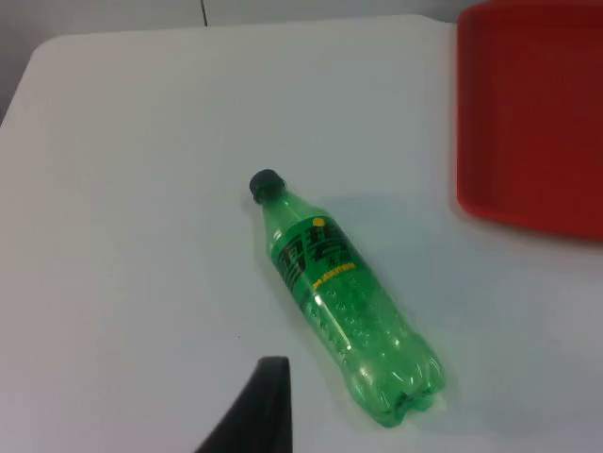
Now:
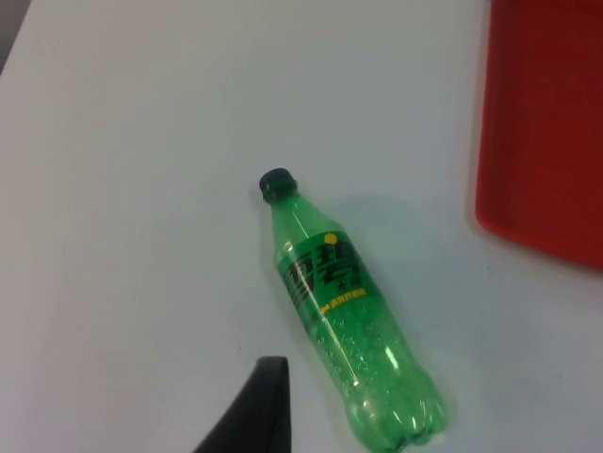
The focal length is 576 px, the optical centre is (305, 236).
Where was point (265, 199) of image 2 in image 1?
[255, 200]
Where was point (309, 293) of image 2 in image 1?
[301, 272]
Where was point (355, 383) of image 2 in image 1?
[349, 347]
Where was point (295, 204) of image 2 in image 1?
[284, 200]
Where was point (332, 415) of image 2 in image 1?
[332, 391]
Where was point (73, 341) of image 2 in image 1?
[75, 342]
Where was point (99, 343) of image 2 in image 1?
[100, 342]
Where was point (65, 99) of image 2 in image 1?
[64, 132]
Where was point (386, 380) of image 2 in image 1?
[381, 343]
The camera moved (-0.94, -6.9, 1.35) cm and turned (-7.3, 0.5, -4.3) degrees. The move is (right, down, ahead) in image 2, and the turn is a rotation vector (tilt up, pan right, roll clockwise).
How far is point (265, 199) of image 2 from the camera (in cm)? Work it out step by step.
Match in image 1: (255, 200)
Lens distortion: small
Without the rotation = (255, 200) rotated by (7.3, -0.5, 4.3) degrees = (255, 121)
Disparity in y = 121 - 199 = -78 px
Pixels from centre = 121 - 236 = -115 px
Depth = (focal length × move down - pixels from centre × move ahead) / disparity = (576 × (-6.9) - (-115) × 1.35) / (-78) = (-3974.4 - (-155.25)) / (-78) = -3819.15 / (-78) = 49.0 cm
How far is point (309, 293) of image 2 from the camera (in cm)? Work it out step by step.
Match in image 1: (301, 272)
Lens distortion: small
Without the rotation = (301, 272) rotated by (7.3, -0.5, 4.3) degrees = (296, 198)
Disparity in y = 198 - 293 = -95 px
Pixels from centre = 198 - 236 = -38 px
Depth = (focal length × move down - pixels from centre × move ahead) / disparity = (576 × (-6.9) - (-38) × 1.35) / (-95) = (-3974.4 - (-51.3)) / (-95) = -3923.1 / (-95) = 41.3 cm
